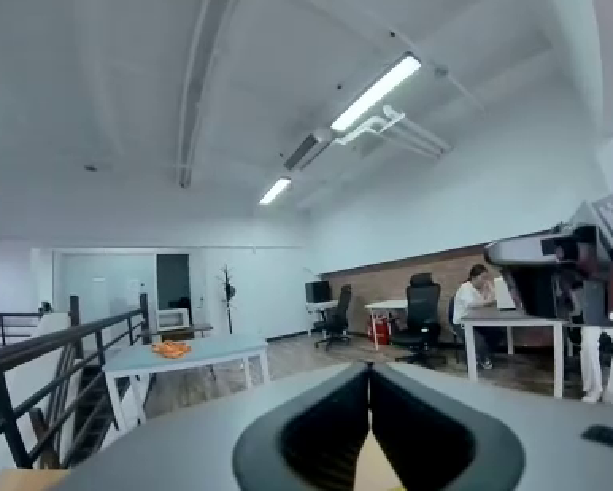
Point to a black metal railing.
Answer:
[70,326]

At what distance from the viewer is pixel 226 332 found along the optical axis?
4801 millimetres

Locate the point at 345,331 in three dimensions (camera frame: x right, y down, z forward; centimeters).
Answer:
(77.3, 180.8, 481.4)

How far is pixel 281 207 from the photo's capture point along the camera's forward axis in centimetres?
590.4

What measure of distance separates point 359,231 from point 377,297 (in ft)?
4.26

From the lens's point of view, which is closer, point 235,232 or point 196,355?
point 196,355

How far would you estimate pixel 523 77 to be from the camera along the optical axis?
5.474ft

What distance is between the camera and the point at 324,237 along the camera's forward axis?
545.6 centimetres

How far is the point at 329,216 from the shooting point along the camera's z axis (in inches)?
207.42

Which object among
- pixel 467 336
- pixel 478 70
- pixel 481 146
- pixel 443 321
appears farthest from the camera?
pixel 443 321

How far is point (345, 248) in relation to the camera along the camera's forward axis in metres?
4.82

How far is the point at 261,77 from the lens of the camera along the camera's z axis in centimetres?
241.8

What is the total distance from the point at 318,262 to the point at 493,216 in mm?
3977

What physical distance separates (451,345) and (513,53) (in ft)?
12.42

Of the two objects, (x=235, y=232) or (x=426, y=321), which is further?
(x=235, y=232)

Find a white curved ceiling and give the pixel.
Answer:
(135, 16)

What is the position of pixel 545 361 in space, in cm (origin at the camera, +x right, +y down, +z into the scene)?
(244.1, 126.5, 158.8)

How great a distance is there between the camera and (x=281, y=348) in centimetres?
439.1

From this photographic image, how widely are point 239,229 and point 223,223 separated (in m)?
0.37
